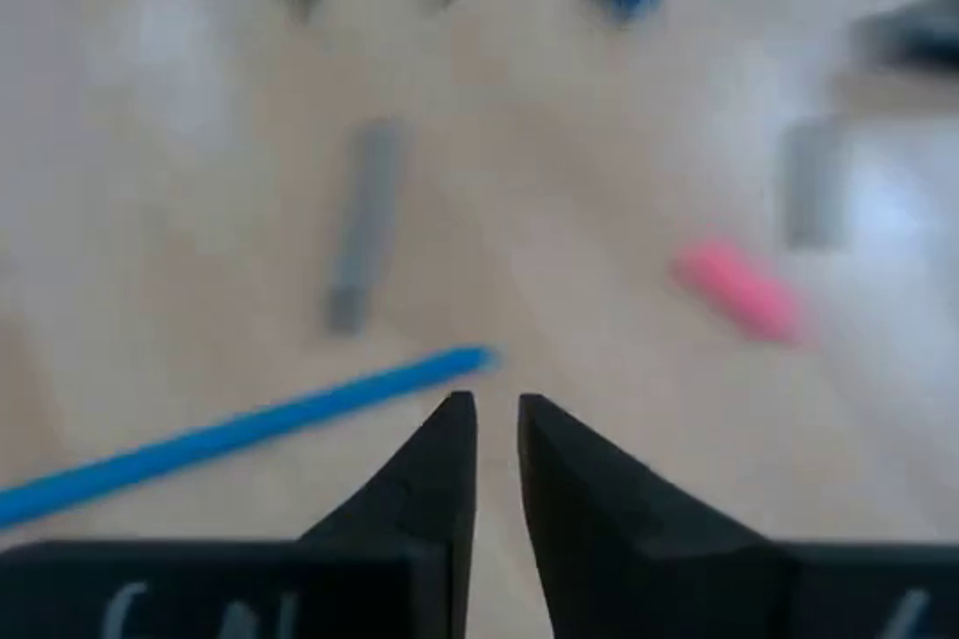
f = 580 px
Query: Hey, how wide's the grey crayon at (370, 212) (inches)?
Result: 0.7 inches
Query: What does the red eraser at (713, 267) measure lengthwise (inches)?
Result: 2.1 inches
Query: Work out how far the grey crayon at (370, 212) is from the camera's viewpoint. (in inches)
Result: 8.0 inches
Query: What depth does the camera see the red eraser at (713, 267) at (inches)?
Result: 9.0 inches
